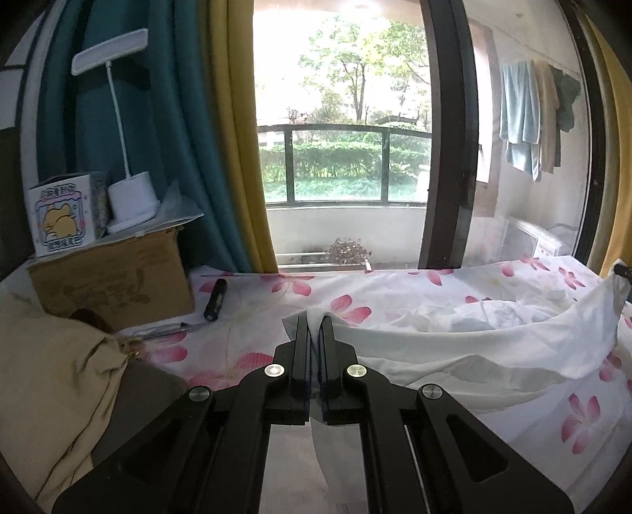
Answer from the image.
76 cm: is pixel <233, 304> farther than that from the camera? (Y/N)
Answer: N
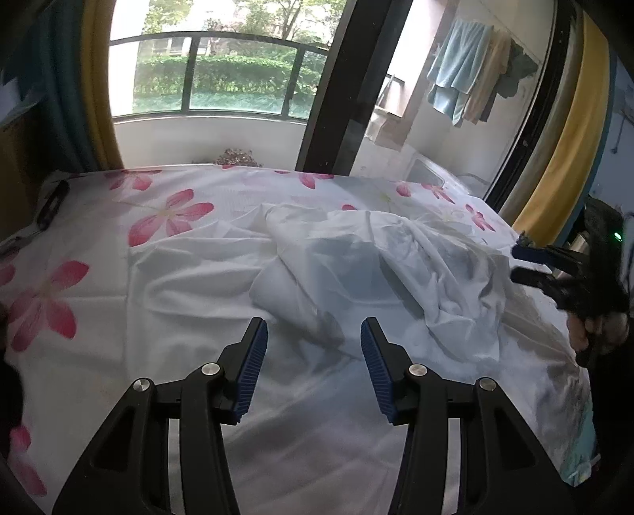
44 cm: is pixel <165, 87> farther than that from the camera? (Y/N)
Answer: Y
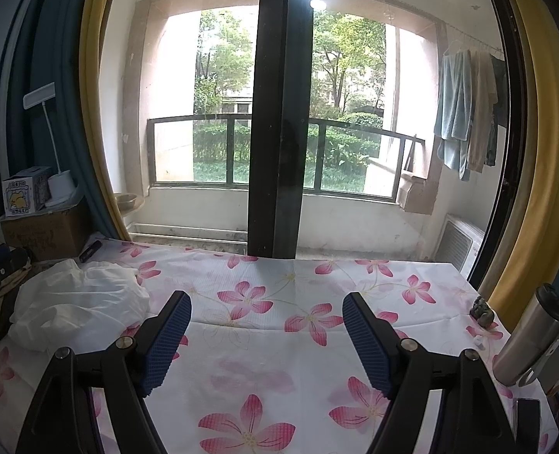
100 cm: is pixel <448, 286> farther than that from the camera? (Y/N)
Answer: N
